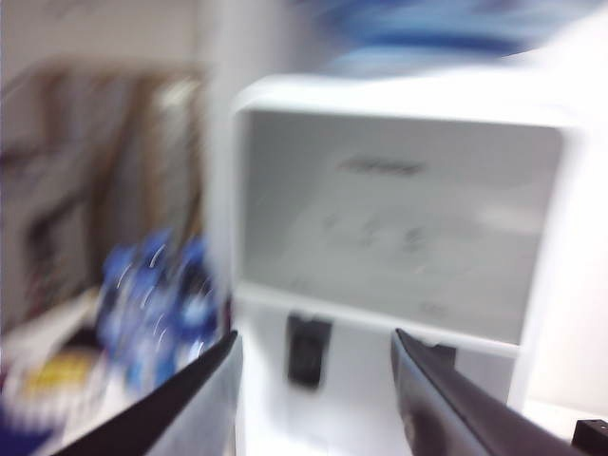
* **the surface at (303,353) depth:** 39.1 centimetres
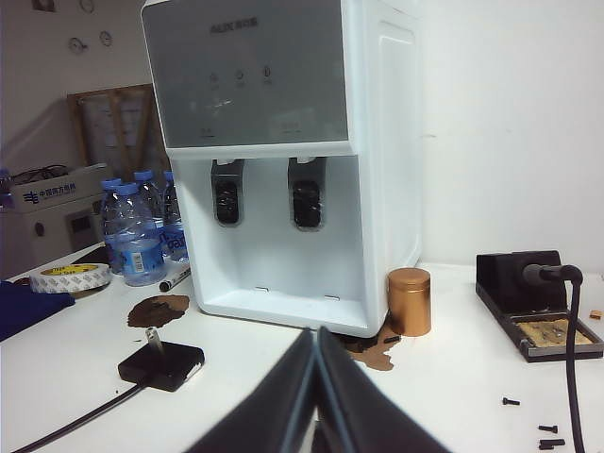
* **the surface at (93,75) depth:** 223.7 centimetres
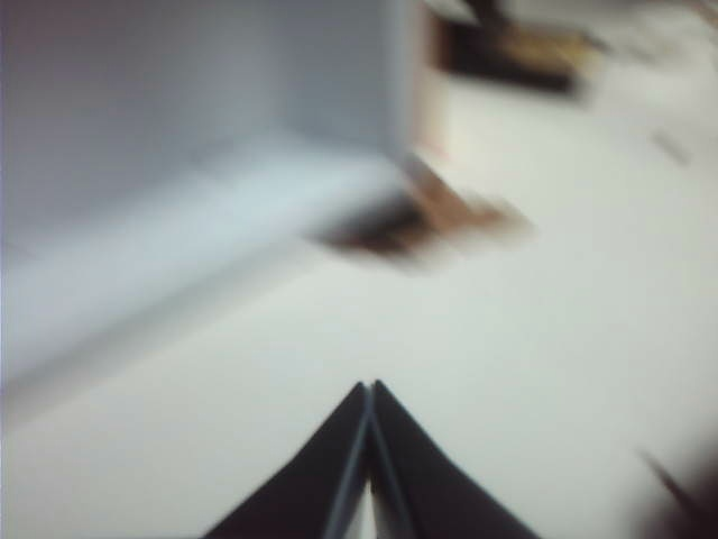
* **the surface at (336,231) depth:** 22.5 centimetres
